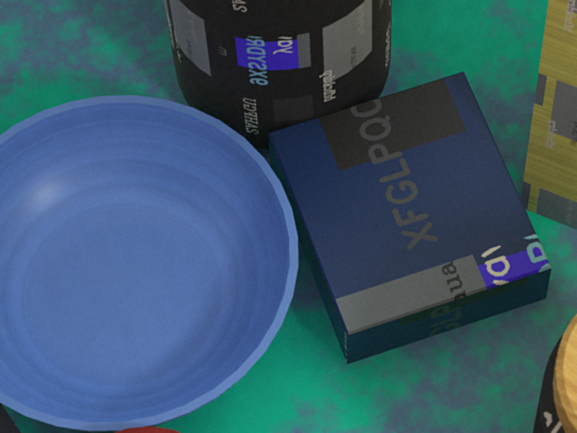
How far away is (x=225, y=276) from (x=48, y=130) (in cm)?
8.2

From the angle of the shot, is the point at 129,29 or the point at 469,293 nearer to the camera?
the point at 469,293

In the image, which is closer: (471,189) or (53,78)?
(471,189)

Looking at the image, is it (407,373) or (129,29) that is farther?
(129,29)

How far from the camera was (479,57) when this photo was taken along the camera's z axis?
2.580 feet

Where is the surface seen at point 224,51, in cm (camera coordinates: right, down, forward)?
(-2.2, -5.6, 71.0)

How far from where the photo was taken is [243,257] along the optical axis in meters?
0.74

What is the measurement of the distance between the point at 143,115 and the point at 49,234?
5.5 cm

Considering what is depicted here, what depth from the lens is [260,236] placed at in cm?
73.6

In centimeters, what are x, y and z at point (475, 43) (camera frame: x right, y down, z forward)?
(7.1, -6.5, 78.9)

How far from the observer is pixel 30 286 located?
74.5cm

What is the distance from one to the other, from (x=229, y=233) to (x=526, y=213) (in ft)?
0.35

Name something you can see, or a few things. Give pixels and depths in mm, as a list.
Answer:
- box (408, 217): 727 mm

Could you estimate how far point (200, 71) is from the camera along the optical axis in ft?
2.41

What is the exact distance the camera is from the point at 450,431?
0.72m

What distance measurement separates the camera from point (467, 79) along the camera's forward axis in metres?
0.78

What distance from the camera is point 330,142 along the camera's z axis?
74.1 centimetres

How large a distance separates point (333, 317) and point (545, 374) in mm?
119
